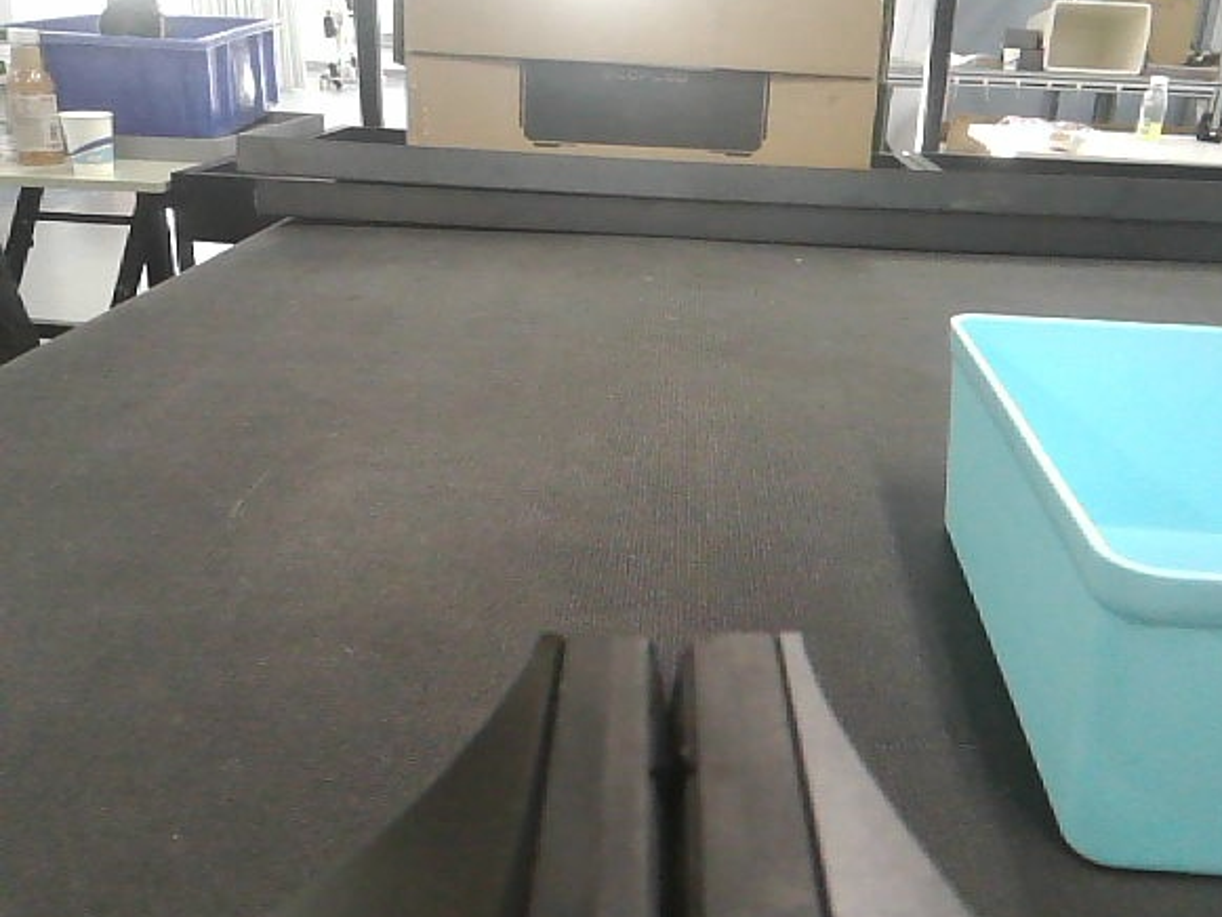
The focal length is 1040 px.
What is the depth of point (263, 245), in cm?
94.0
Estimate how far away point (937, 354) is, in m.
0.722
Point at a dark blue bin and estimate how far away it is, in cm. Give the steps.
Pixel: (158, 64)
Edge pixels: (145, 36), (145, 137)
Size in the image = 137 - 36 = 101 px
Actual size ≈ 13.7 cm
Distance = focal length · actual size / size in the image = 1040 · 13.7 / 101 = 141.1 cm
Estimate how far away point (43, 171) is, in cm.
135.9
